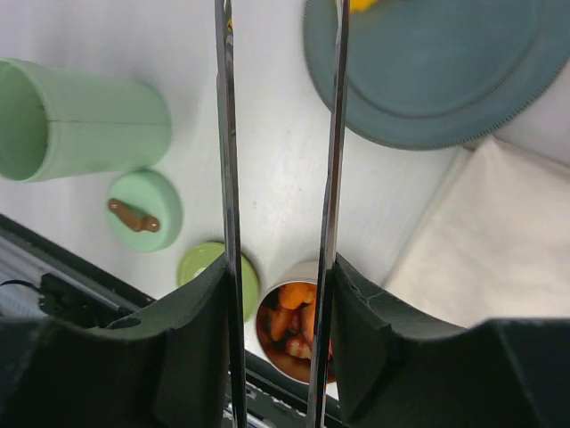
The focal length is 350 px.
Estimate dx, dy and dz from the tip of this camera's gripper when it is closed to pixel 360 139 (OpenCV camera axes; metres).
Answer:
(0.077, -0.093, 0.199)

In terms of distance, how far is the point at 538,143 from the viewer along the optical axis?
0.979 ft

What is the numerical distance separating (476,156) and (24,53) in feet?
1.870

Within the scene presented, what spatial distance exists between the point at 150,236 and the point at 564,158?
437 mm

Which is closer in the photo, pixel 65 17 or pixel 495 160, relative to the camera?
pixel 495 160

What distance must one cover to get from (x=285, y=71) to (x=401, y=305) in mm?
321

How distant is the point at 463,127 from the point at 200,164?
11.06 inches

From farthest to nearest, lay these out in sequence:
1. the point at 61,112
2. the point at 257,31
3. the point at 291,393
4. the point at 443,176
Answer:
the point at 291,393 → the point at 257,31 → the point at 443,176 → the point at 61,112

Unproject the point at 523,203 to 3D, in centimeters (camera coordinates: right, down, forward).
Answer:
(20.5, -1.0, 29.6)

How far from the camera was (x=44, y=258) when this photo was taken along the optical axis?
0.552 meters

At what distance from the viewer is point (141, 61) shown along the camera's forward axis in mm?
411

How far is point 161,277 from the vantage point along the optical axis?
475mm

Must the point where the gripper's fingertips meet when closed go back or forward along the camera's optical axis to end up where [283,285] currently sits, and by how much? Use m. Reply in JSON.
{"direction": "forward", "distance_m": 0.213}

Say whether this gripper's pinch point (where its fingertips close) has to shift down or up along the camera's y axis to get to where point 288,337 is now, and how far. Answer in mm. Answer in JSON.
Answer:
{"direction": "down", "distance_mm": 119}

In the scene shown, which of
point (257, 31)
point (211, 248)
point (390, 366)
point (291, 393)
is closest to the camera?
point (390, 366)

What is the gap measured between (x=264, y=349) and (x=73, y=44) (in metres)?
0.441

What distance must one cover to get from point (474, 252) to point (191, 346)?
319 mm

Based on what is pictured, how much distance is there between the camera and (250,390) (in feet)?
1.519

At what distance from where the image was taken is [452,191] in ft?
1.033

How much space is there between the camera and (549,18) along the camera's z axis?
0.269 metres

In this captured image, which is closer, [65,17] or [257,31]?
[257,31]

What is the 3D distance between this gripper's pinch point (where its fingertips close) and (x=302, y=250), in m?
0.249

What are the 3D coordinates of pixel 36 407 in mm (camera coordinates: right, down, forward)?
(-22, 17, 31)

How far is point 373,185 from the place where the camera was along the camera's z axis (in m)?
0.354

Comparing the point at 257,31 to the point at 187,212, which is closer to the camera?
the point at 257,31

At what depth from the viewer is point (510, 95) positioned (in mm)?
285

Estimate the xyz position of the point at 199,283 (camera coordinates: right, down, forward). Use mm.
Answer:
(-25, 20, 102)
